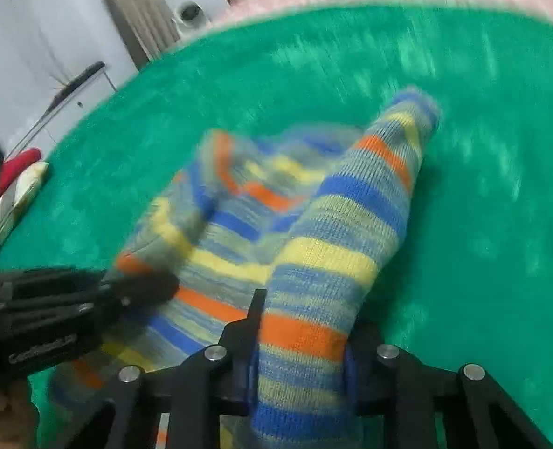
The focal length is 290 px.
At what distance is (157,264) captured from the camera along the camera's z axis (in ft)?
0.545

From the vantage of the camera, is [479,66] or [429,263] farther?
[479,66]

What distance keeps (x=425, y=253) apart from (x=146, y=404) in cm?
15.0

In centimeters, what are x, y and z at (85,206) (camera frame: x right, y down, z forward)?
(-25.8, -2.5, 32.5)

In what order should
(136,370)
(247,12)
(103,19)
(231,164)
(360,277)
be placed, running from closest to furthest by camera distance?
1. (136,370)
2. (360,277)
3. (231,164)
4. (247,12)
5. (103,19)

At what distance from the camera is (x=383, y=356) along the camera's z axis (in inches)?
2.98

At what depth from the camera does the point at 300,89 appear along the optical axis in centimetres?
31.8

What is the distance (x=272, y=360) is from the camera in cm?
8.4

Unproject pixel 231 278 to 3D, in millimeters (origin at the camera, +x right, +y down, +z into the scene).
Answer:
(-25, 30, 157)

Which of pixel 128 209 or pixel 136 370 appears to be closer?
pixel 136 370

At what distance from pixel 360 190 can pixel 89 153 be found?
1.770 ft

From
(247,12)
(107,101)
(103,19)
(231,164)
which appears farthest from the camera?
(103,19)

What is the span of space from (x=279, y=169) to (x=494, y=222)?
151 millimetres

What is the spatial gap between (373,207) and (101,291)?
141 millimetres

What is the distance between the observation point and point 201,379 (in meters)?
0.069

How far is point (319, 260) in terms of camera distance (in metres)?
0.098

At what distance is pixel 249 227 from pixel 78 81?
2.454m

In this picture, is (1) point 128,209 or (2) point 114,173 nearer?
(1) point 128,209

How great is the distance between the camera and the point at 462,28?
1.138 feet

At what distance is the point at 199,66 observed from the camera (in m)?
0.552

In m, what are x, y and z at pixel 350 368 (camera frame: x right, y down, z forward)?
(0.022, 0.044, 0.077)

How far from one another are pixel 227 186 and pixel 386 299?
12.9cm

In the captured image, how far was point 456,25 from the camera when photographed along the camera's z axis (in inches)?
14.29
